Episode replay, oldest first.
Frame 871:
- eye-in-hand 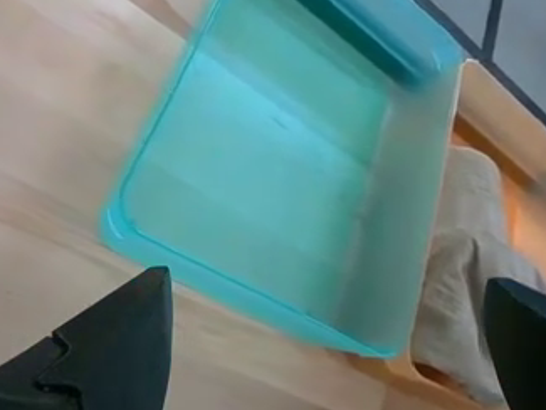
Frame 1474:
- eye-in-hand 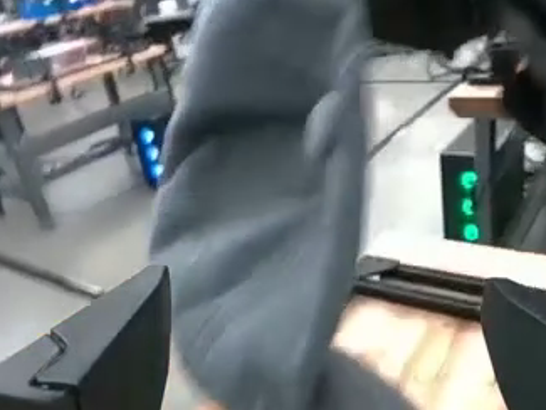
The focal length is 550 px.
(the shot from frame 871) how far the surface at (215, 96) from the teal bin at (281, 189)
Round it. 0.08 m
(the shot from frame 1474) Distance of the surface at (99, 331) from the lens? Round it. 0.08 m
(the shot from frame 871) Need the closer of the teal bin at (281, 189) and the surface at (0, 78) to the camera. the surface at (0, 78)
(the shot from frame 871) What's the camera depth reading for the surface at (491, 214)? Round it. 0.41 m
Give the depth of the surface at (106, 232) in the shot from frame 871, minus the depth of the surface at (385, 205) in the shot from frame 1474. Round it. -2.68 m
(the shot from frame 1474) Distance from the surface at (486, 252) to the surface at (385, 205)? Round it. 2.19 m
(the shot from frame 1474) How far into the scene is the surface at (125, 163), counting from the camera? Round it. 4.36 m
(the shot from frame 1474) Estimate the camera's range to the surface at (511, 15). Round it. 0.20 m
